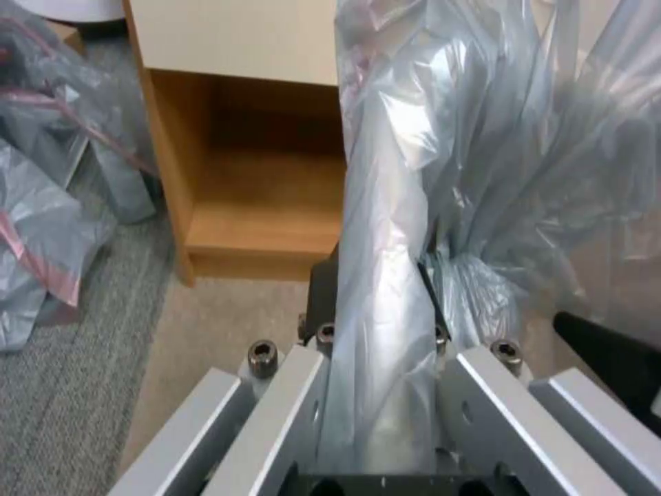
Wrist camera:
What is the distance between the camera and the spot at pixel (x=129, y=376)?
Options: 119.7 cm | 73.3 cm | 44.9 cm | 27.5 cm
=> 44.9 cm
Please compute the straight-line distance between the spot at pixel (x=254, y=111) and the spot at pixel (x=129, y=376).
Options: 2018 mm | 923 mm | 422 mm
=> 422 mm
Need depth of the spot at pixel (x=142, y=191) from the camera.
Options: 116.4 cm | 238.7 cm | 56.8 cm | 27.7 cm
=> 56.8 cm
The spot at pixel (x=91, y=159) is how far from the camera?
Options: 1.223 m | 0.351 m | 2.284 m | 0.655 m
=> 0.655 m
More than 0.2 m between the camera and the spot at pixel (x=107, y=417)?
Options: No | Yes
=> Yes
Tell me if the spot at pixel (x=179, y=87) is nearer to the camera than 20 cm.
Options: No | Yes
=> No
